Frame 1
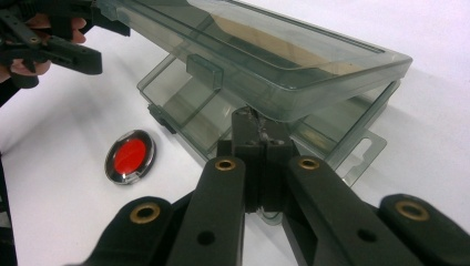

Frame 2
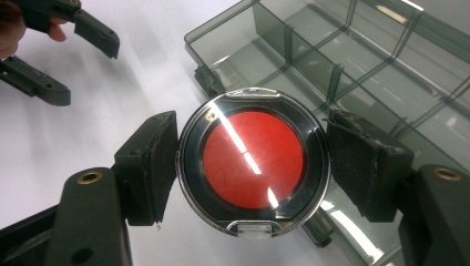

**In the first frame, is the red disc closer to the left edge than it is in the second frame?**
yes

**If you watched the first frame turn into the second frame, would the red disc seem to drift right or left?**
right

